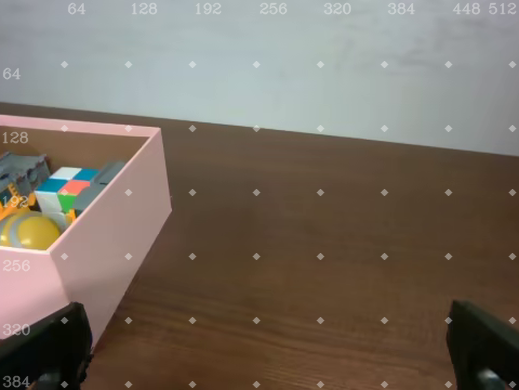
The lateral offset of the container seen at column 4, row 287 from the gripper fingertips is 16.8 cm left.
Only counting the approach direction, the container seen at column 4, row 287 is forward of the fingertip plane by 10.9 cm.
